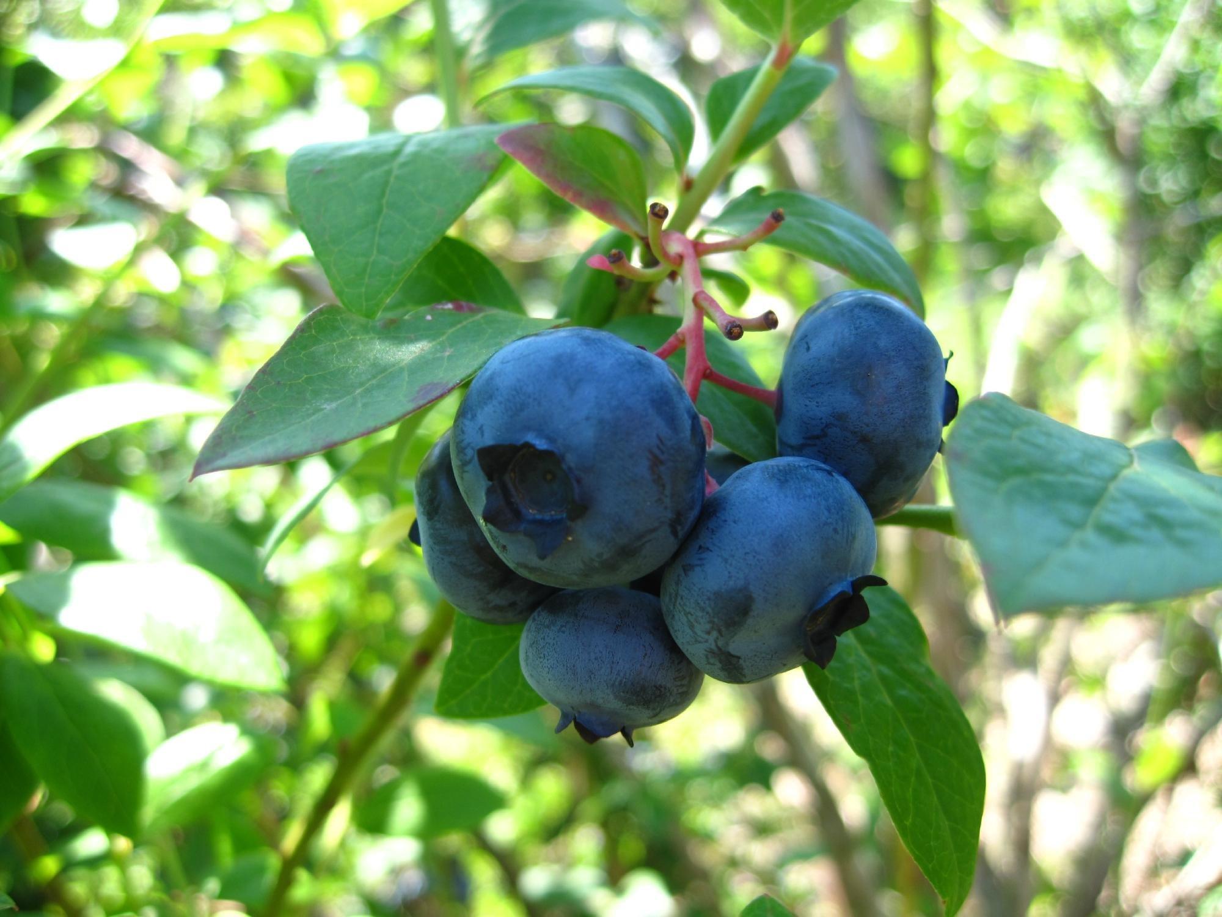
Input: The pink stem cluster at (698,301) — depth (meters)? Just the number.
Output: 0.094
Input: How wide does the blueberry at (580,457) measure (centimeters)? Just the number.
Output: 1.6
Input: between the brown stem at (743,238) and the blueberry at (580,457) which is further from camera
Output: brown stem
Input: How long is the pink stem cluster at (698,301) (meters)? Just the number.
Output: 0.020
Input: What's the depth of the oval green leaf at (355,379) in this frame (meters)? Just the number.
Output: 0.084
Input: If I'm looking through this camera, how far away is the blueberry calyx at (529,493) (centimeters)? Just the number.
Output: 8.1
